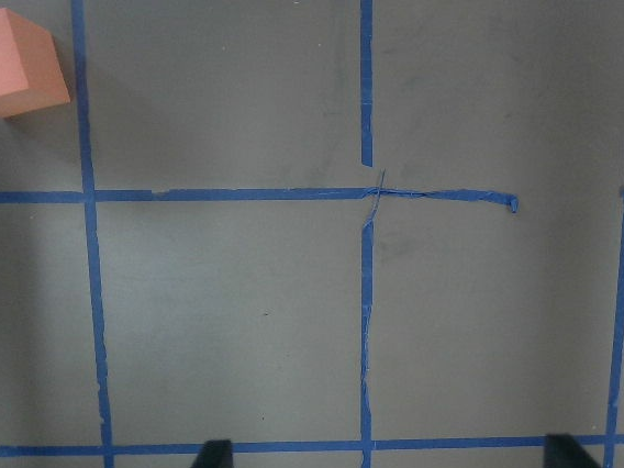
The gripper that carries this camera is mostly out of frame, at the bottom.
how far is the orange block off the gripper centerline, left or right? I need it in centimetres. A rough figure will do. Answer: Left by 25 cm.
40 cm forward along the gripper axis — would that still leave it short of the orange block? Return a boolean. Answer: False
